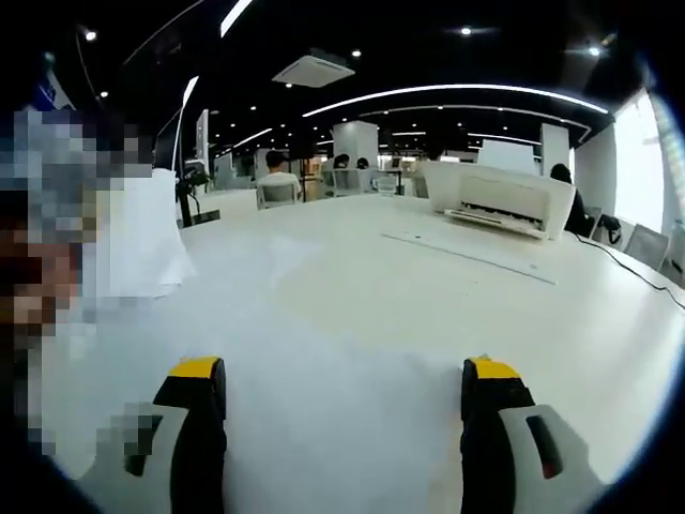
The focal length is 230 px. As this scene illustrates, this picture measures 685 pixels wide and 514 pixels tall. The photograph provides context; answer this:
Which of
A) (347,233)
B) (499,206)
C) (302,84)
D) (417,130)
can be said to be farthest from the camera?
(417,130)

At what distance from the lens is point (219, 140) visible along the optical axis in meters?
4.448

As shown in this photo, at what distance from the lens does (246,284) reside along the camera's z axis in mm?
216

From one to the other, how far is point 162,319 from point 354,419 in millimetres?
177

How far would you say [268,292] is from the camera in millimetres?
201

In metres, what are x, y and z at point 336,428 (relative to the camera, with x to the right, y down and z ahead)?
(-0.003, 0.079, 0.083)

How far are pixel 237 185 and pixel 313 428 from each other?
3.582 m

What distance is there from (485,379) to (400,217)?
466mm

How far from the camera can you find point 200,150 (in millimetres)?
2628

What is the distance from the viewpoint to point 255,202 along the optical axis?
195.6 cm

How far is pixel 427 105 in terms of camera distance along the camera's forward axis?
3.982 meters

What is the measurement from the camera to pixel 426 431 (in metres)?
0.078

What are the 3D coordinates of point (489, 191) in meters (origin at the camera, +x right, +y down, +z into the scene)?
(0.378, -0.177, 0.476)

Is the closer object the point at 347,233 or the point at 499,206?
the point at 347,233

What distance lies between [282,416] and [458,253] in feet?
0.972

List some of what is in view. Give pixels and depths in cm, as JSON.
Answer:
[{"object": "table", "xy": [365, 321], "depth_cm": 16.3}, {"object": "white printer", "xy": [498, 198], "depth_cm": 47.1}]

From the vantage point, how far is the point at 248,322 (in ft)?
0.518

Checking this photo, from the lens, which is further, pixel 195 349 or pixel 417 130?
pixel 417 130
